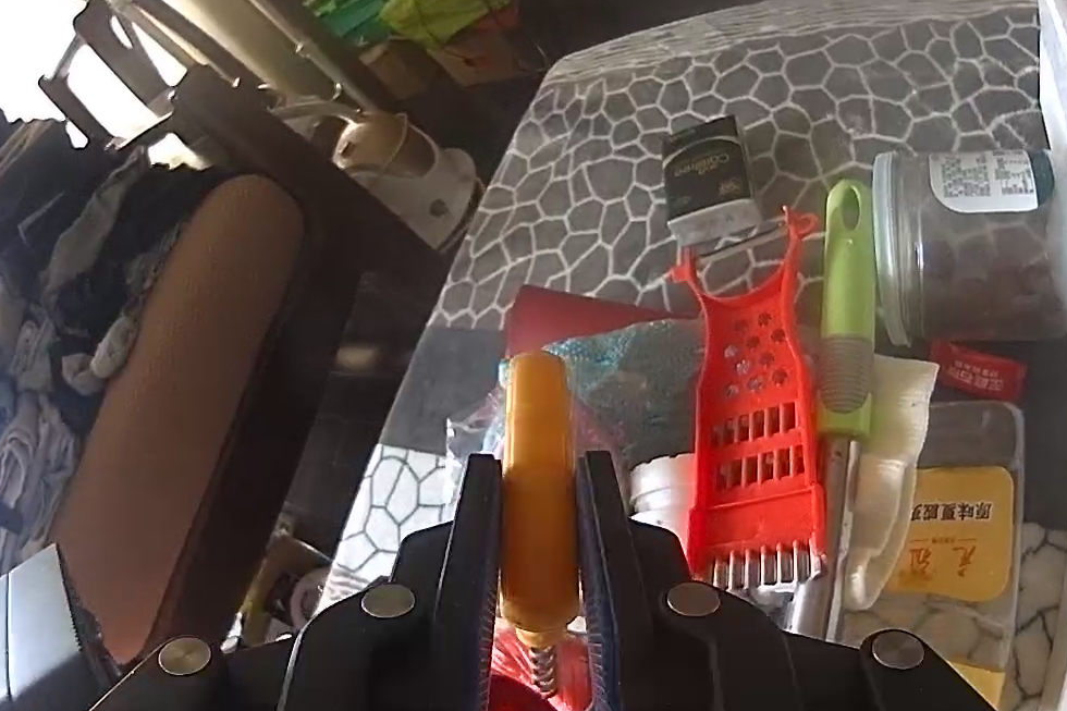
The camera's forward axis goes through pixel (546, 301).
x, y, z in cm of the orange grater relative to the camera (x right, y up, z backward)?

(8.1, -4.2, -23.1)

Assuming the axes x right, y up, z backward, what is the location of the handle in cm relative to the camera?

(0.1, -3.1, -11.1)

camera frame is x right, y up, z backward. where is the green-handled peeler, in cm?

(11.8, -0.7, -23.1)

